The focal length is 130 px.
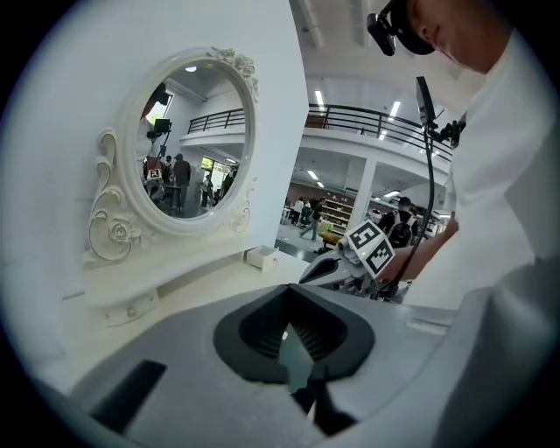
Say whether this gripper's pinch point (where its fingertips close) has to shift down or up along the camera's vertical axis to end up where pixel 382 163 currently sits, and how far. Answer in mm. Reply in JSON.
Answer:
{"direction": "up", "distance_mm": 1399}

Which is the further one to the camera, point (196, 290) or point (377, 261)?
point (196, 290)

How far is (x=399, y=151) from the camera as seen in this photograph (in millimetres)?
2211

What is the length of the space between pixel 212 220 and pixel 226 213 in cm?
8.1

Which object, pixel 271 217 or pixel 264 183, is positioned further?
pixel 271 217

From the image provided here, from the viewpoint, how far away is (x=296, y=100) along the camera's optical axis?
33.58 inches

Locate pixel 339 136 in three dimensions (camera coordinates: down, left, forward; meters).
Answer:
(-2.068, -1.322, 2.701)

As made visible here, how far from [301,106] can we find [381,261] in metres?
1.390

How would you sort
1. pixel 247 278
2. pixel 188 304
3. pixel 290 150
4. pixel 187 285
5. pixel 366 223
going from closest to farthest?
pixel 366 223 → pixel 188 304 → pixel 187 285 → pixel 247 278 → pixel 290 150

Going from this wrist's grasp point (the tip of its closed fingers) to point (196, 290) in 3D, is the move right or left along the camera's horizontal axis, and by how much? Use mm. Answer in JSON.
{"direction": "left", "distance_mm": 316}

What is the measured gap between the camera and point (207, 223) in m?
0.510

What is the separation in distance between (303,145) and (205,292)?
361.6 cm

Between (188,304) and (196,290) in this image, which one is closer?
(188,304)

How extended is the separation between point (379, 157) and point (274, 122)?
2942mm

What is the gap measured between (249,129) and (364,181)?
9.393 ft

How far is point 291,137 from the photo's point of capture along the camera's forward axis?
40.16 inches

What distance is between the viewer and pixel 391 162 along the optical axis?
2.339 metres

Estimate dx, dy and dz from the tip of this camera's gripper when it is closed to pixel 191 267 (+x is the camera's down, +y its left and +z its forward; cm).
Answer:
(9.5, 31.3, 26.4)

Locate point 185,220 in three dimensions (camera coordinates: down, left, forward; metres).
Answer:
(-0.010, 0.381, 0.450)

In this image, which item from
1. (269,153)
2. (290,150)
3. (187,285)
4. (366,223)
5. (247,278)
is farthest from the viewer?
(290,150)

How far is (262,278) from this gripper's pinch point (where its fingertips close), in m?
0.521

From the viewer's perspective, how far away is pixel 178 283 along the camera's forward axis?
37.4cm

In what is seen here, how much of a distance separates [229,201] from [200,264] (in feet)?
1.034

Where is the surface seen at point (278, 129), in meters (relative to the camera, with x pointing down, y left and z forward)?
(-0.626, 0.033, 0.779)

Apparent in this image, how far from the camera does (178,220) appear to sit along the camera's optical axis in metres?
0.409

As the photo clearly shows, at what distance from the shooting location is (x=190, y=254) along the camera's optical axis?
16.78 inches

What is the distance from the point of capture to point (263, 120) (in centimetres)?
60.1
